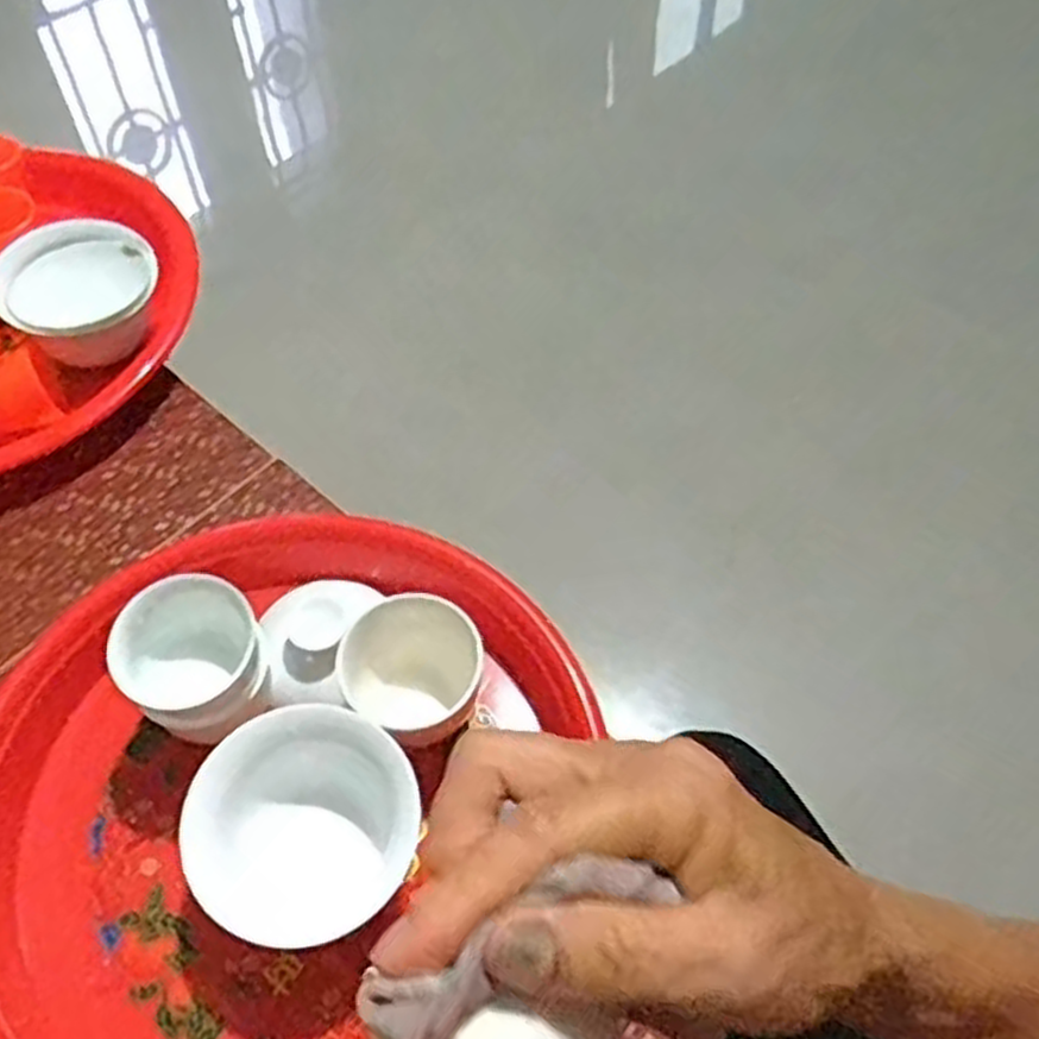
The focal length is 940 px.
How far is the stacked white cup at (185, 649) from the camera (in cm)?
39.1
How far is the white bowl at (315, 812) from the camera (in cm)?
35.9
